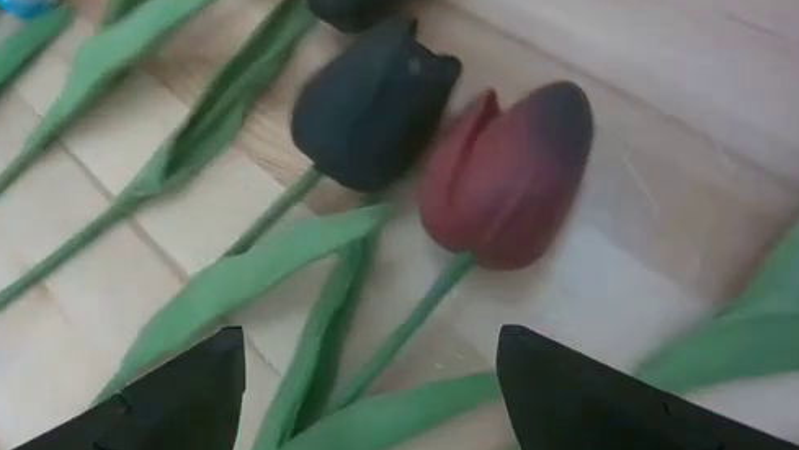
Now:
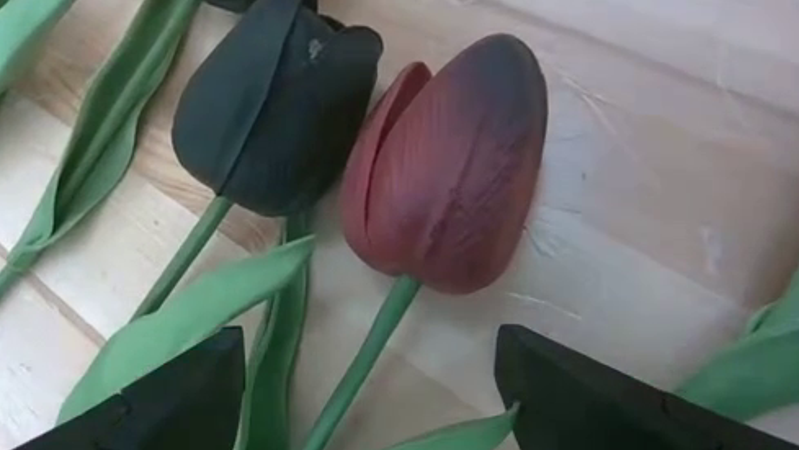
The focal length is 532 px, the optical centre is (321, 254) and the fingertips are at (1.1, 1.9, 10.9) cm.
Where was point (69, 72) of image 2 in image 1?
[187, 59]
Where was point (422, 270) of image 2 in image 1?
[485, 251]
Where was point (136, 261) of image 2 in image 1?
[225, 215]
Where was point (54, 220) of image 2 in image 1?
[164, 173]
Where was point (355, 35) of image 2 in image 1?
[446, 61]
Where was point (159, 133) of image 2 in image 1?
[260, 117]
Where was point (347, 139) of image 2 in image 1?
[427, 135]
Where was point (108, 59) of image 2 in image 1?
[234, 54]
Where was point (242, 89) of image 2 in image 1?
[355, 90]
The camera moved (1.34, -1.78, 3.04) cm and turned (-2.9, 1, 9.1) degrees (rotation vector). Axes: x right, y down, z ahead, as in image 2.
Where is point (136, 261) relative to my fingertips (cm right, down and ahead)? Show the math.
Same point in image 1: (225, 215)
Lens distortion: small
Without the rotation = (225, 215) rotated by (2.9, -1, -9.1) degrees = (208, 204)
Shift in x = 208 - 136 = 72 px
Pixels from centre = 208 - 321 = -113 px
Depth = (focal length · move right - pixels from centre · move ahead) / shift = (532 · 1.34 - (-113) · 3.04) / 72 = (712.88 - (-343.52)) / 72 = 1056.4 / 72 = 14.7 cm
Right of the camera = (x - centre x) · depth / focal length = (136 - 321) · 14.7 / 532 = -5.1 cm
Down from the camera = (y - centre y) · depth / focal length = (261 - 254) · 14.7 / 532 = 0.2 cm
From the fingertips = (right, down, depth) - fingertips = (-5.1, 0.2, 14.7) - (1.1, 1.9, 10.9) = (-6.2, -1.7, 3.8) cm
Between the fingers? no
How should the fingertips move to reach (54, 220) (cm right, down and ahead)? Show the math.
Same point in image 1: (164, 173)
Lens distortion: small
Without the rotation = (164, 173) rotated by (2.9, -1, -9.1) degrees = (139, 172)
Shift in x = 139 - 54 = 85 px
Pixels from centre = 139 - 321 = -182 px
Depth = (focal length · move right - pixels from centre · move ahead) / shift = (532 · 1.34 - (-182) · 3.04) / 85 = (712.88 - (-553.28)) / 85 = 1266.16 / 85 = 14.9 cm
Right of the camera = (x - centre x) · depth / focal length = (54 - 321) · 14.9 / 532 = -7.5 cm
Down from the camera = (y - centre y) · depth / focal length = (220 - 254) · 14.9 / 532 = -1.0 cm
From the fingertips = (right, down, depth) - fingertips = (-7.5, -1.0, 14.9) - (1.1, 1.9, 10.9) = (-8.6, -2.9, 4.0) cm
Between the fingers? no
